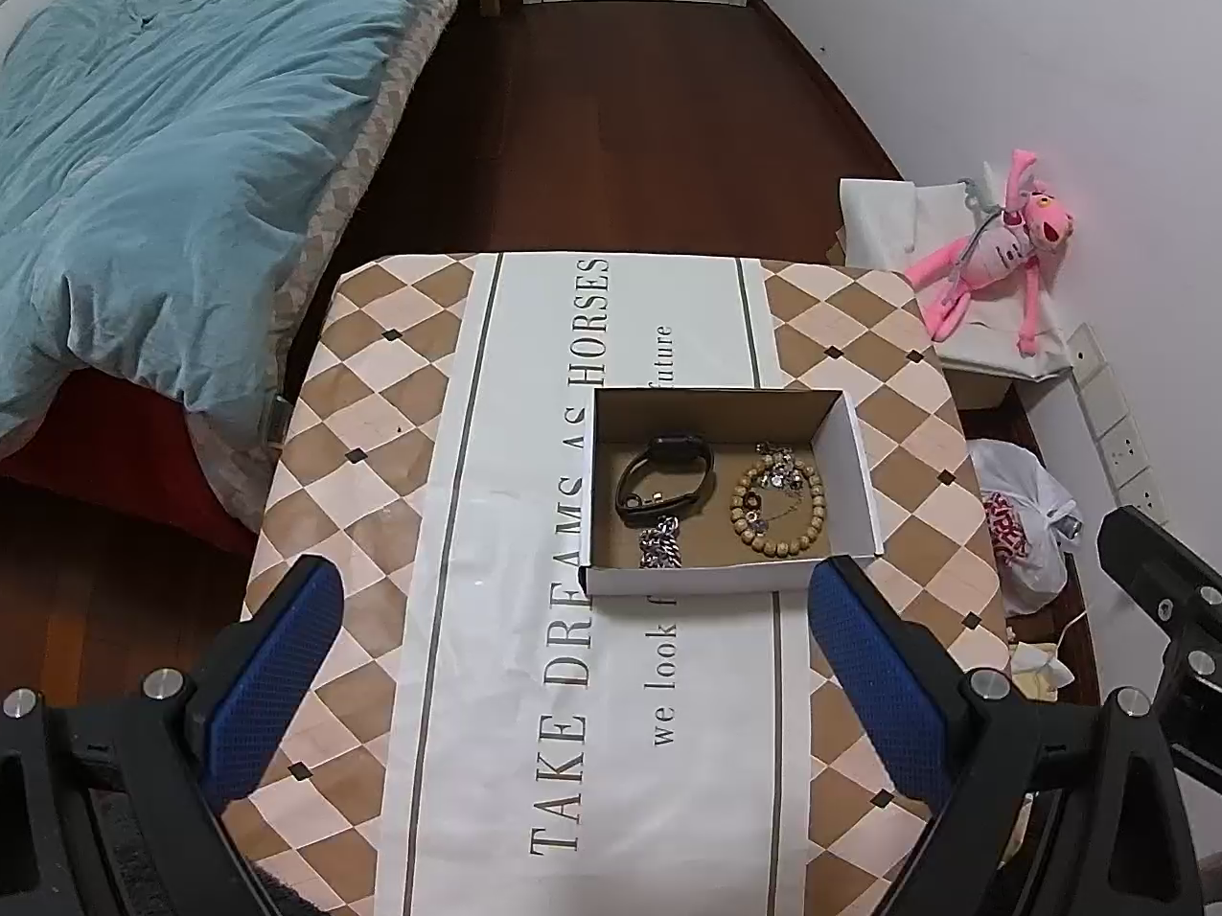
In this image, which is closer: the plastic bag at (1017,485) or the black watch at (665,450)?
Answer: black watch
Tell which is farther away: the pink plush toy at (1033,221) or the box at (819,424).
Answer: pink plush toy
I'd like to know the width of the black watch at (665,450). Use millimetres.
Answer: 79
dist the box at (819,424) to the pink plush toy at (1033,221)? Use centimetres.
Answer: 67.1
